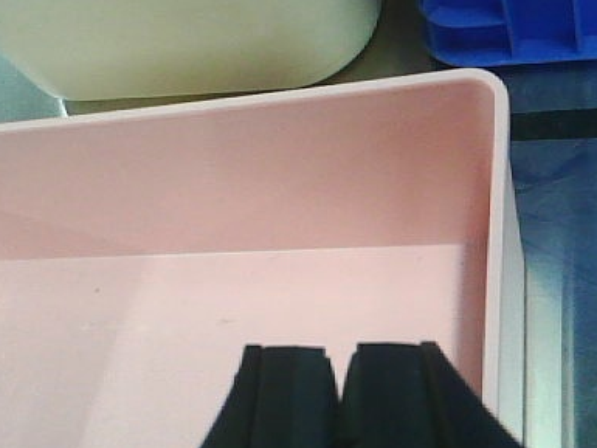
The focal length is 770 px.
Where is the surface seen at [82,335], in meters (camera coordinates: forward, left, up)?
(0.371, 0.101, -0.052)

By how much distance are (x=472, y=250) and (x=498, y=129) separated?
9.8 cm

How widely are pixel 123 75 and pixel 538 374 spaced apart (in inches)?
10.30

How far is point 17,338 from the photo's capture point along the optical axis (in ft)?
1.266

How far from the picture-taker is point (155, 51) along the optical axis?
1.277 ft

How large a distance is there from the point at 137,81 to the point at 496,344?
28.1cm

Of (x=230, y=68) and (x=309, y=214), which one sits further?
(x=230, y=68)

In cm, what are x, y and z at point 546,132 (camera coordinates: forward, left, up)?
(35.0, -11.5, 4.3)

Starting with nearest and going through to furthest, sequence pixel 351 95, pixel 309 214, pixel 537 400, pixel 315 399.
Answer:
pixel 315 399
pixel 351 95
pixel 537 400
pixel 309 214

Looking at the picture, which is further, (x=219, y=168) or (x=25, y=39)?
(x=25, y=39)

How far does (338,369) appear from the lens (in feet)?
1.014

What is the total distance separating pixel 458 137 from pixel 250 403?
7.43 inches

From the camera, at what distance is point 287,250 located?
0.352m

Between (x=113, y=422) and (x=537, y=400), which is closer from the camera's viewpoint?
(x=537, y=400)

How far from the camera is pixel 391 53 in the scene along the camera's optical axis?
0.394 m

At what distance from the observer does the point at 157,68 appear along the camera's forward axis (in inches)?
15.88

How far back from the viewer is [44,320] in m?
0.386

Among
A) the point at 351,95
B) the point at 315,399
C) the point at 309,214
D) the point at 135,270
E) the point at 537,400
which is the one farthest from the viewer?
the point at 135,270

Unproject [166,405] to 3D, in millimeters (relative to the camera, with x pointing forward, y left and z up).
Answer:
(335, 56, -77)

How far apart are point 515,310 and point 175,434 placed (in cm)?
15.3

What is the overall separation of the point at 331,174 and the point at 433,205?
44 millimetres

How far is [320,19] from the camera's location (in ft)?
1.177

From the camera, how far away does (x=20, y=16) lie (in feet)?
1.269
